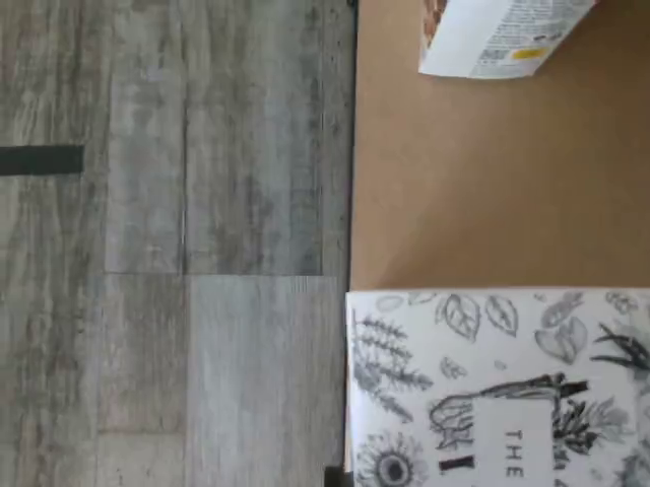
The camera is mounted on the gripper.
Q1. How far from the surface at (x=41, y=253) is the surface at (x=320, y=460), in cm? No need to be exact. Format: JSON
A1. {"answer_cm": 21}

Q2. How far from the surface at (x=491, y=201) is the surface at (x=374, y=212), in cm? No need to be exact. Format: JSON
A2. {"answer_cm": 6}

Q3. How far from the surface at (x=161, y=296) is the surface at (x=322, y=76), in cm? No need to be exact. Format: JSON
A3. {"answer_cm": 17}

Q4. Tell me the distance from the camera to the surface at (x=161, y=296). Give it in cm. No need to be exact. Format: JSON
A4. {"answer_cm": 38}

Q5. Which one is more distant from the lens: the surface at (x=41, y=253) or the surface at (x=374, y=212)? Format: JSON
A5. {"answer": "surface at (x=41, y=253)"}

